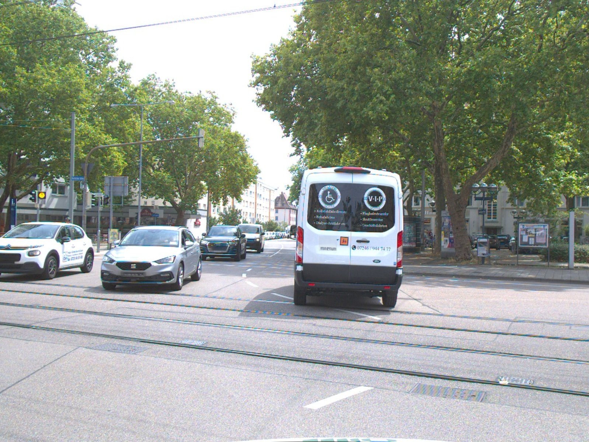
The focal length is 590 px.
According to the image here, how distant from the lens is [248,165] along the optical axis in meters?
69.3

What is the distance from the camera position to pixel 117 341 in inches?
302

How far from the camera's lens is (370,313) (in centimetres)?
1038

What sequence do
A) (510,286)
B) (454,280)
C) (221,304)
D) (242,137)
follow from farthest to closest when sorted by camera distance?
(242,137) > (454,280) > (510,286) > (221,304)

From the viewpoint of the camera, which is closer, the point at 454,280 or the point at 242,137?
the point at 454,280

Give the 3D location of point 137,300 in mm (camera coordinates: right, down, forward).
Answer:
(-3147, 1522, 12065)

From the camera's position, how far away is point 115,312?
10.4 meters

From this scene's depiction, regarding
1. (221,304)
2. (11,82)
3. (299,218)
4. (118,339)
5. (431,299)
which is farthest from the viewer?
(11,82)

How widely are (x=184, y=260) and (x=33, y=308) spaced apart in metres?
4.19

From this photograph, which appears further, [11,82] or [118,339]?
[11,82]

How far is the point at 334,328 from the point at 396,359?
219 centimetres

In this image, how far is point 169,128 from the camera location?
68492 millimetres

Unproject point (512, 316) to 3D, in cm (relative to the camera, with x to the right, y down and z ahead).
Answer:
(388, 162, 1043)

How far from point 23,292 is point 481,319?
9808 millimetres

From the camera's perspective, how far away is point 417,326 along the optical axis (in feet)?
29.9

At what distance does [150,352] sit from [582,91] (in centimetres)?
2362

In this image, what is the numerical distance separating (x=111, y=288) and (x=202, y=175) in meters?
66.2

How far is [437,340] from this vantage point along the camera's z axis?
7902mm

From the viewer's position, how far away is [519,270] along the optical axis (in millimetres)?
24228

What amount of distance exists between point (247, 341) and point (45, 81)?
135ft

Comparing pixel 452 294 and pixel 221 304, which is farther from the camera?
pixel 452 294

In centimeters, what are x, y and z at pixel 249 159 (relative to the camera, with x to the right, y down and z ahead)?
(-571, -755, 7651)

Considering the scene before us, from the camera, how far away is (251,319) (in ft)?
31.2
